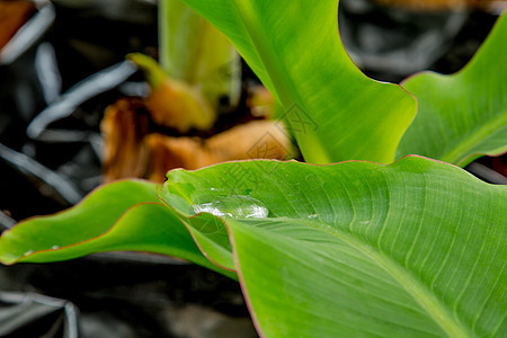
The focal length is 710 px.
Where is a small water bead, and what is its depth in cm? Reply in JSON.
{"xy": [234, 207], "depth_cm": 22.5}
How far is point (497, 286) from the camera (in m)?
0.21
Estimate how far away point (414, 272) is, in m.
0.21
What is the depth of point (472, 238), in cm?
21.2
